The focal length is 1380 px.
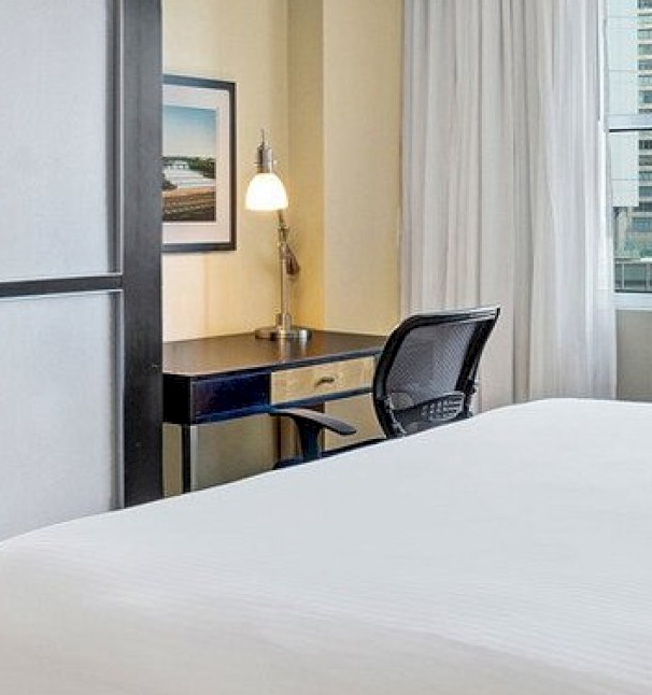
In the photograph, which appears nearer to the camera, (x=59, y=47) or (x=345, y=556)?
(x=345, y=556)

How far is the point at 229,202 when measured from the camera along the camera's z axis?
4929 millimetres

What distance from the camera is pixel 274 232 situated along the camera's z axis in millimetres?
5138

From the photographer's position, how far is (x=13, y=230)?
3.51 m

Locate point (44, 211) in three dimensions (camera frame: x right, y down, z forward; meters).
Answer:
(-0.74, -0.36, 3.58)

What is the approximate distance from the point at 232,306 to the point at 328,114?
80 centimetres

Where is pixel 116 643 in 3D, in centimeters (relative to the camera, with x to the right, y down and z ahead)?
(-26, 36, 172)

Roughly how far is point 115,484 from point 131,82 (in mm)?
1109

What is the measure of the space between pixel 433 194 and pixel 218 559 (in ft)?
11.7

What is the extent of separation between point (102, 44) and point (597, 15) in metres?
2.05

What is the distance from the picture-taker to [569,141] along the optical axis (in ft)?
16.4

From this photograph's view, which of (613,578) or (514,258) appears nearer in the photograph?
(613,578)

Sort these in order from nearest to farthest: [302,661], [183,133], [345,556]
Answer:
1. [302,661]
2. [345,556]
3. [183,133]

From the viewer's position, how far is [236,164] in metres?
4.94

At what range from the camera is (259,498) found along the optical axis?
7.63 feet

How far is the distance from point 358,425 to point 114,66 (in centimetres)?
200

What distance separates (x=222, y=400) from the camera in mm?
4094

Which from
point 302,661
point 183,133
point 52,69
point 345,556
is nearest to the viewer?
point 302,661

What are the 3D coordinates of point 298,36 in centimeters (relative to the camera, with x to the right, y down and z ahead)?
(-10, -117, 509)

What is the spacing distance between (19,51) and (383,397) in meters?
1.36

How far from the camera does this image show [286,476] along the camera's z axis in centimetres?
254

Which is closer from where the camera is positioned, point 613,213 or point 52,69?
point 52,69

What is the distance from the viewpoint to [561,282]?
5019 mm
